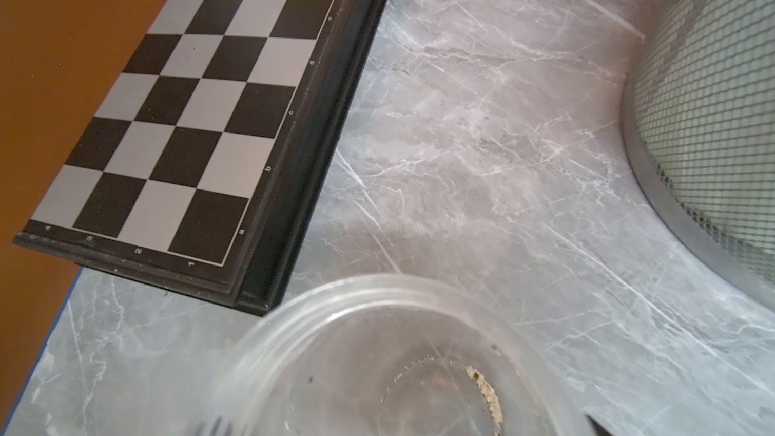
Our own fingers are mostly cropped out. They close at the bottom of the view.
**left/right distance from the fingertips to the chessboard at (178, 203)
Answer in cm.**
Left by 12.4cm

**What distance along the pointing axis separates the jaws from the chessboard? Answer in cm.**
11.7cm

**If I want the jaws centered on the chessboard vertically in the wrist view, how far up or down do I go? Answer in cm.**
Up by 1.9cm

